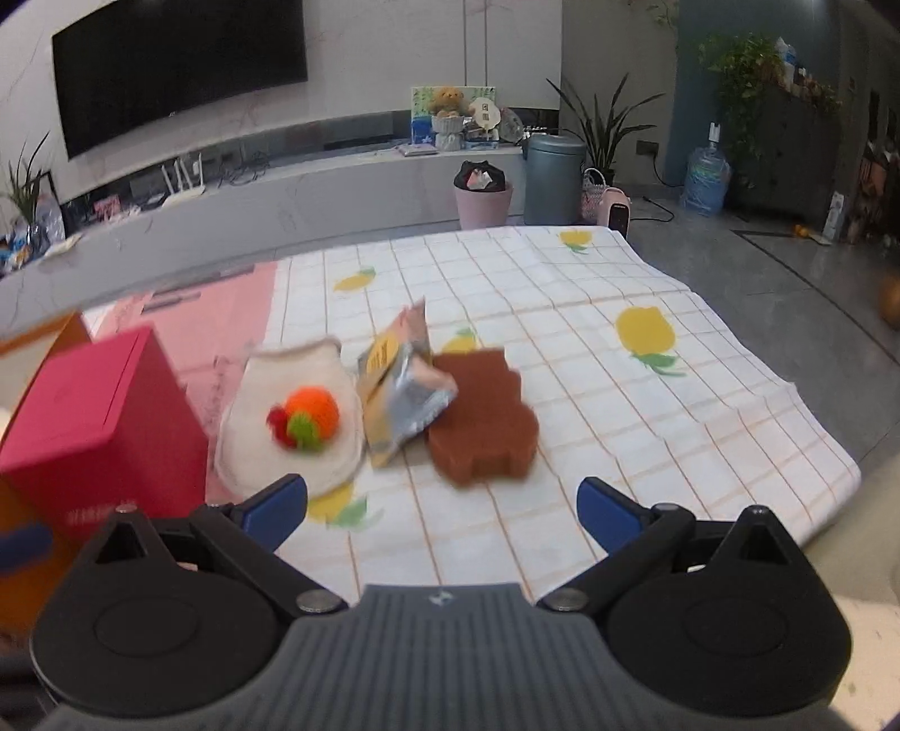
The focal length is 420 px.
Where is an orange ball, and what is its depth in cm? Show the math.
Pixel: (314, 402)
Edges: (293, 392), (337, 424)
Size in pixels = √((337 - 293)² + (424 - 392)²) = 54 px
Actual size ≈ 3.9 cm
Distance from the camera = focal length · actual size / size in pixels = 420 · 3.9 / 54 = 30.3 cm
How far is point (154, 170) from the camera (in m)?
1.351
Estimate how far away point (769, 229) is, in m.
1.921
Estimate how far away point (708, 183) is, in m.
1.828
